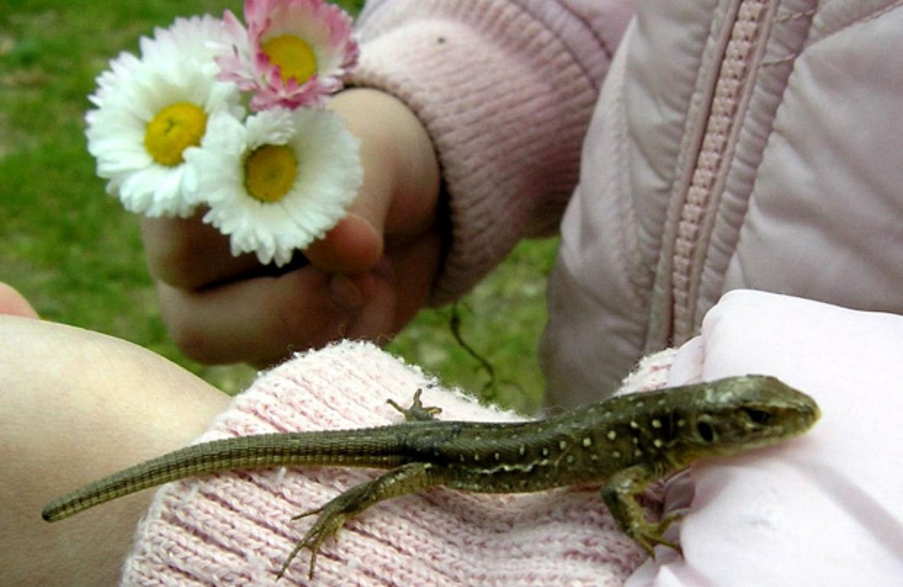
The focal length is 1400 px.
From the image, the width of the white daisy flower seen at (158, 115) is estimated at 0.033 m.
The true length of the green lizard, not its pixel size, is 0.116 m.
Along the camera's viewing axis, the green lizard is 0.214 m out.
